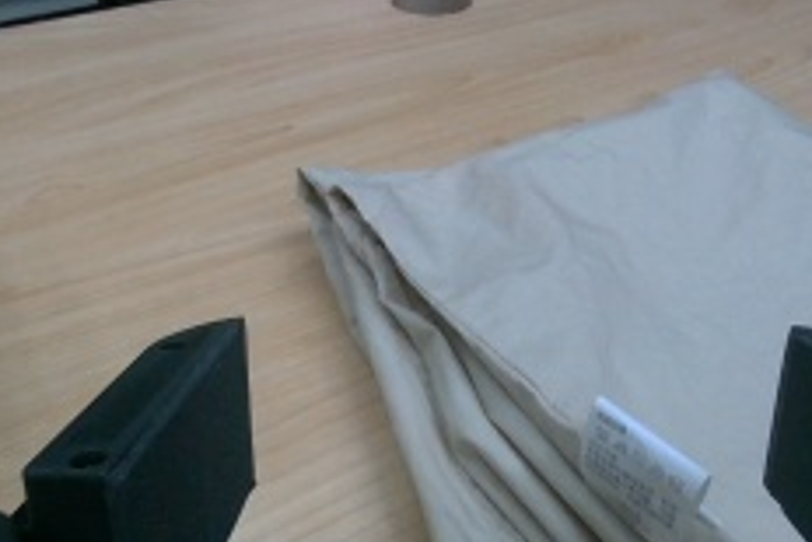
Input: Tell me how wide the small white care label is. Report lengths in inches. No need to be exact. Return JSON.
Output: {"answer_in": 1}
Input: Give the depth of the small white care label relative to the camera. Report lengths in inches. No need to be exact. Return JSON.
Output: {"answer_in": 6}
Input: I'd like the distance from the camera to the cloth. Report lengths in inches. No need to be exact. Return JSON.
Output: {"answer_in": 8}
